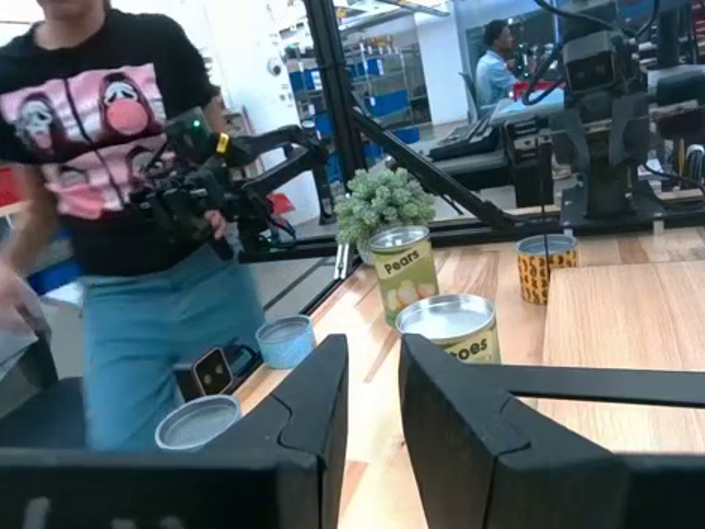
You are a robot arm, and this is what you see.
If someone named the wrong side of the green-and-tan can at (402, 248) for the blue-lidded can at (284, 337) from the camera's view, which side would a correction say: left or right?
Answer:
left
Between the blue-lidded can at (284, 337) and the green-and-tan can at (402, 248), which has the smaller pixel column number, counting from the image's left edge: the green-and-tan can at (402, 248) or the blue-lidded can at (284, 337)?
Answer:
the blue-lidded can
